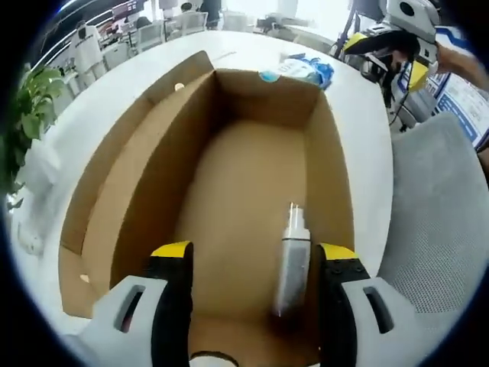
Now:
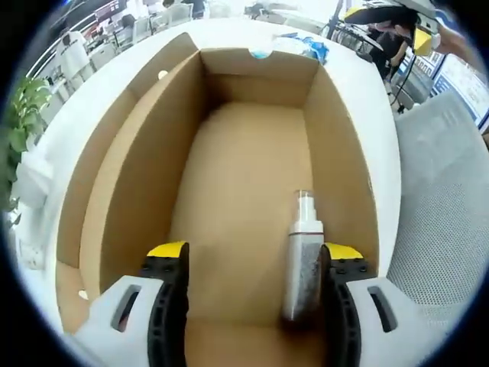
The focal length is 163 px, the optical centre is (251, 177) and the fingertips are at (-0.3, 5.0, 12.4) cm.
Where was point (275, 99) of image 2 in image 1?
[279, 120]
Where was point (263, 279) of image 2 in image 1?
[256, 278]
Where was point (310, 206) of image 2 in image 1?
[300, 216]
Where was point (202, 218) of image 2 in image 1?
[206, 221]
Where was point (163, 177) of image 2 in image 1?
[175, 182]
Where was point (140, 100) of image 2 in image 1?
[155, 107]
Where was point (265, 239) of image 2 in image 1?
[260, 243]
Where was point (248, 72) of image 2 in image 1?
[257, 93]
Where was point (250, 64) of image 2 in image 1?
[260, 86]
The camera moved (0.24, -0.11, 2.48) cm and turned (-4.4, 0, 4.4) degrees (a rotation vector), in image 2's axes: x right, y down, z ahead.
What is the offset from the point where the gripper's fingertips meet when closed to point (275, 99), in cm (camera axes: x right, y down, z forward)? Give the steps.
Same point in image 1: (279, 120)
Lens distortion: small
Without the rotation = (279, 120) rotated by (4.4, 0, -4.4) degrees = (275, 103)
Shift in y = 103 - 99 = 4 px, too small to triangulate
Estimated depth ~ 21.6 cm
Right of the camera ~ 3.5 cm
Down from the camera ~ -11.3 cm
Offset = (right, down, depth) - fingertips = (3.5, -11.3, 21.6) - (-0.3, 5.0, 12.4) = (3.8, -16.3, 9.2) cm
Would the fingertips close on that exact spot? no
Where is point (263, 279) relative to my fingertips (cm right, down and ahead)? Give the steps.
Same point in image 1: (256, 278)
Lens distortion: large, but it has little effect on this depth
Without the rotation = (256, 278) rotated by (4.4, 0, -4.4) degrees = (263, 261)
Shift in y = 261 - 279 = -18 px
Pixels from centre = 261 - 177 = 84 px
Depth = (focal length * move down - pixels from centre * move ahead) / shift = (163 * (-0.11) - 84 * 2.48) / (-18) = (-17.93 - 208.32) / (-18) = -226.25 / (-18) = 12.6 cm
Right of the camera ~ 1.1 cm
Down from the camera ~ 9.3 cm
Offset = (right, down, depth) - fingertips = (1.1, 9.3, 12.6) - (-0.3, 5.0, 12.4) = (1.4, 4.3, 0.2) cm
Would the fingertips close on that exact spot? no
